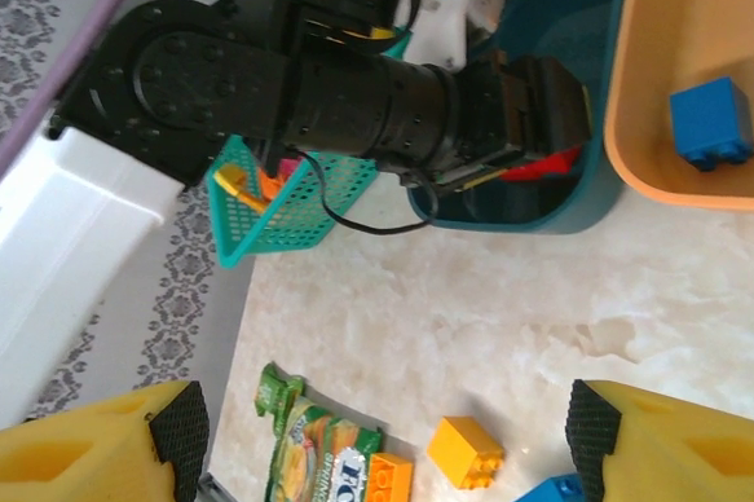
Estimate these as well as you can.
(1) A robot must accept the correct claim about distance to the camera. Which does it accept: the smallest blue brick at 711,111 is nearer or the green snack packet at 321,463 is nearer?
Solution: the smallest blue brick is nearer
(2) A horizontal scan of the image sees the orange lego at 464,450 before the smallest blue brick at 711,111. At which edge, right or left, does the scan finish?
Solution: right
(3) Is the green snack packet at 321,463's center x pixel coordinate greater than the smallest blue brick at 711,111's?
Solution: no
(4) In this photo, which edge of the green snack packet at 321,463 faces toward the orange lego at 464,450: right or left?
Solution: right
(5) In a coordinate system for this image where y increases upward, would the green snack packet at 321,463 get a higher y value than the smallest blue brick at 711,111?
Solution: no
